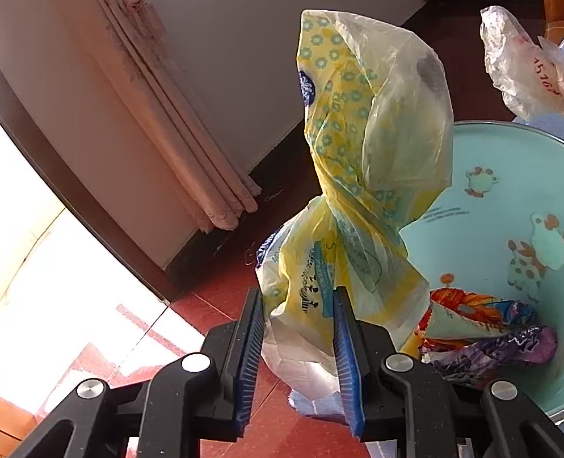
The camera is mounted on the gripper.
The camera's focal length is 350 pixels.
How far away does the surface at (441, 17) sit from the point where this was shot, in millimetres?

1937 mm.

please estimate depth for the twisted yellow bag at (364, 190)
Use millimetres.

124 mm from the camera.

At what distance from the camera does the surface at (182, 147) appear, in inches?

34.4 in from the camera.

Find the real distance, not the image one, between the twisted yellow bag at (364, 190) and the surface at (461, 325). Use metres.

Best guess: 0.239 m.

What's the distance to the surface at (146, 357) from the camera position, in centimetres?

Depth: 101.9 cm.

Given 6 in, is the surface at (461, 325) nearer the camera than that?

no

